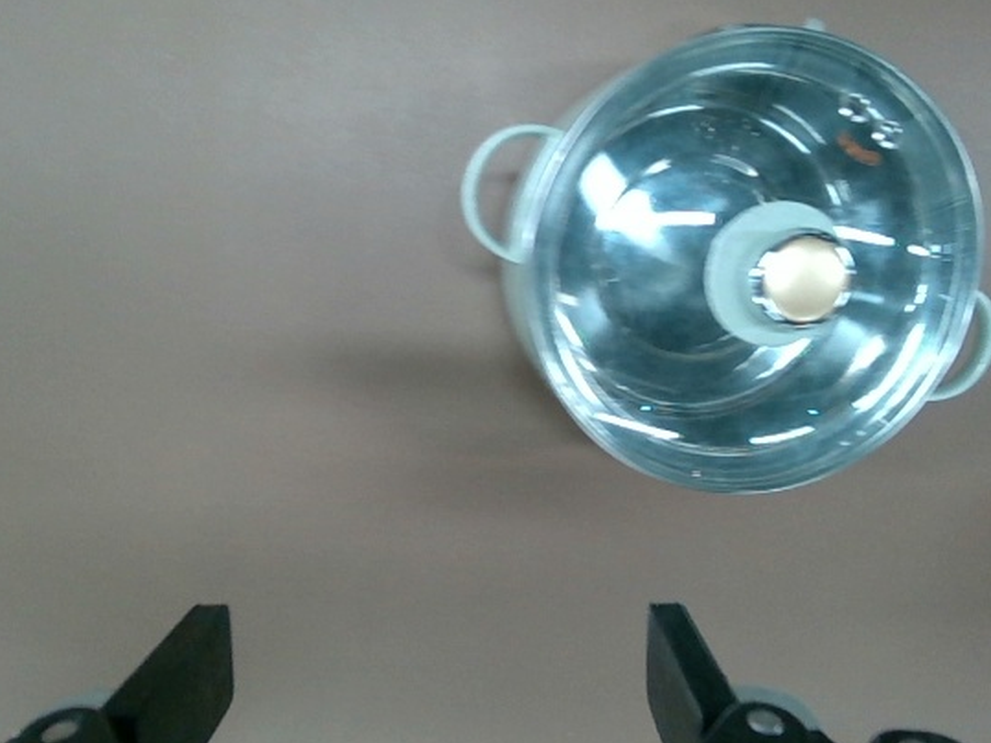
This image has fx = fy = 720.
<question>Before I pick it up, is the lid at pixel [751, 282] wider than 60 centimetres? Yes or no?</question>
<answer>no</answer>
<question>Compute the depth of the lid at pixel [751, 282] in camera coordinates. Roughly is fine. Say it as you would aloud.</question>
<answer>thirty-two centimetres</answer>
